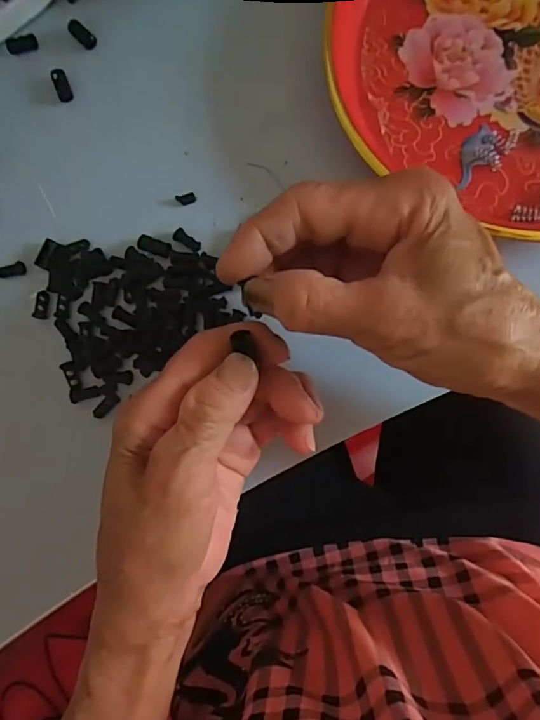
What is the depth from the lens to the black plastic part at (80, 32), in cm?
31.6
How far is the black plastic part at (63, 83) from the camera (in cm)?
31.4
